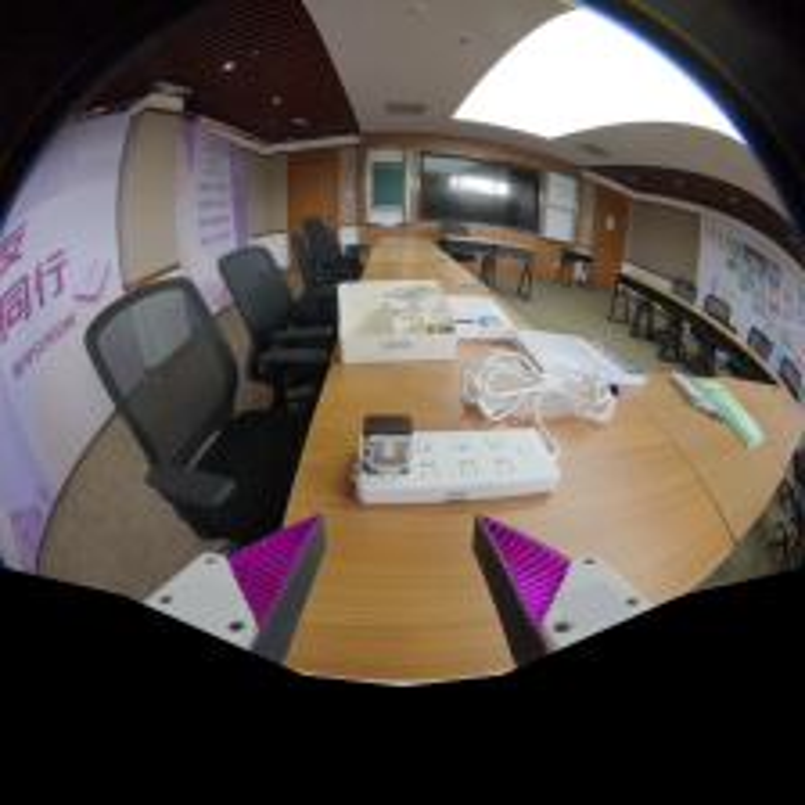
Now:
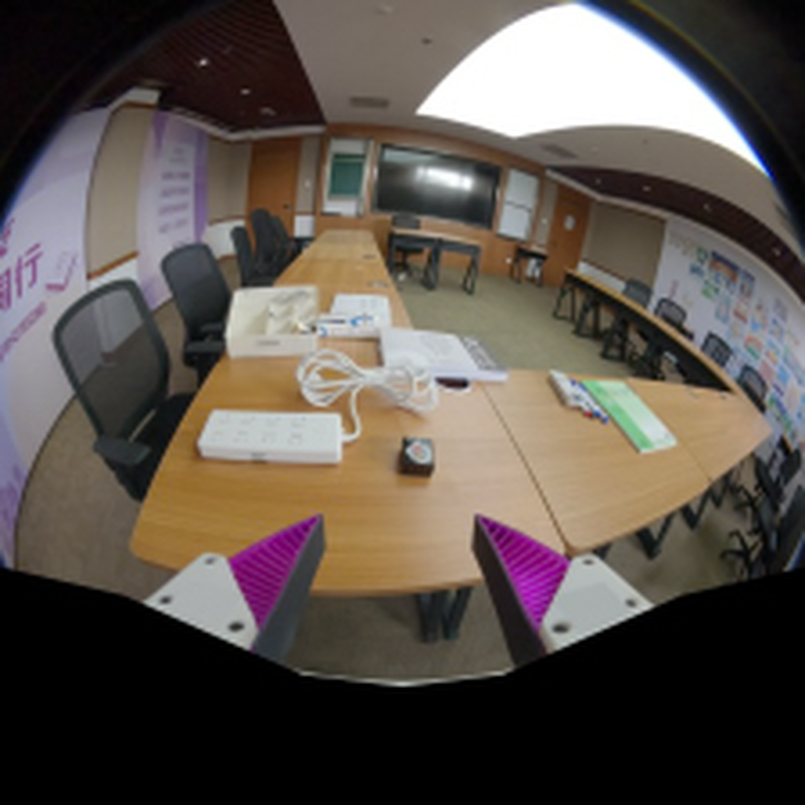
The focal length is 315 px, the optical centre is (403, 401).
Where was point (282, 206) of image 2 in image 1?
[325, 217]
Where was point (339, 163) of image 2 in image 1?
[380, 172]
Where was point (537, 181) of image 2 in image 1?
[575, 182]
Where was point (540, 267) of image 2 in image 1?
[587, 270]
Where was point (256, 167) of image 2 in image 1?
[294, 179]
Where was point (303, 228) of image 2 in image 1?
[350, 238]
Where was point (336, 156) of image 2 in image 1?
[375, 165]
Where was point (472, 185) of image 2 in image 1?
[514, 189]
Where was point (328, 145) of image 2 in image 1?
[366, 155]
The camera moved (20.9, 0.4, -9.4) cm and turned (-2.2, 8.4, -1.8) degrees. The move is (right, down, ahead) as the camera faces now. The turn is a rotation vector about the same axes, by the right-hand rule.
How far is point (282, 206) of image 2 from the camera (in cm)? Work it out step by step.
Match in image 1: (325, 217)
Lens distortion: too large to triangulate
Estimated depth ≈ 452.7 cm
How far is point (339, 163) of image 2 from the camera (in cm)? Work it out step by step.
Match in image 1: (380, 172)
Lens distortion: too large to triangulate
Estimated depth ≈ 418.1 cm
